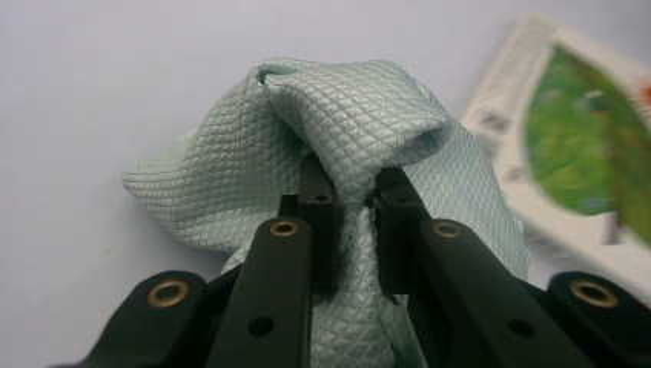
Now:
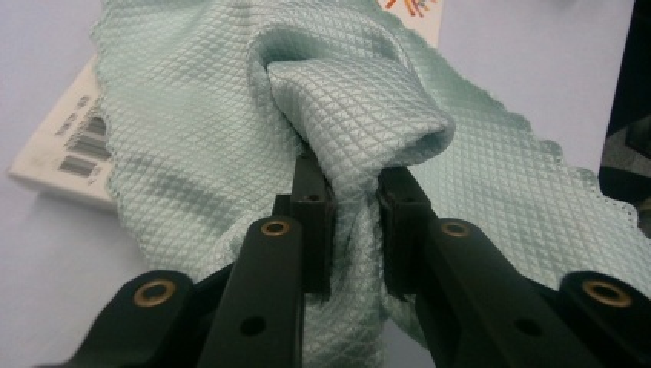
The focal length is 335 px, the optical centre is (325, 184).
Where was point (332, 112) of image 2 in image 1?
moved
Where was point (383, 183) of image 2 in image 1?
on the gripper
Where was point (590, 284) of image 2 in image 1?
on the gripper
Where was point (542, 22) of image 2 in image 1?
out of view
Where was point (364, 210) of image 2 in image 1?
moved
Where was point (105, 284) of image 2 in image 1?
hidden
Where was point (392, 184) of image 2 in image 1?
on the gripper
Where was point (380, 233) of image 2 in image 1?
moved
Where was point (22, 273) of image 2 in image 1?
hidden
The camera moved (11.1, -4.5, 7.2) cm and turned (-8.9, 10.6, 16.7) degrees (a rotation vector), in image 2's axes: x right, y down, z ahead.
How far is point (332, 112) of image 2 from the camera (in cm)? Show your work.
Match in image 1: it moved, so can't triangulate
Depth by eye ≈ 8.9 cm
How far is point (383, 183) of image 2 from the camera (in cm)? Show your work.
Match in image 1: it moves with the camera, so can't triangulate
Depth by eye ≈ 8.7 cm
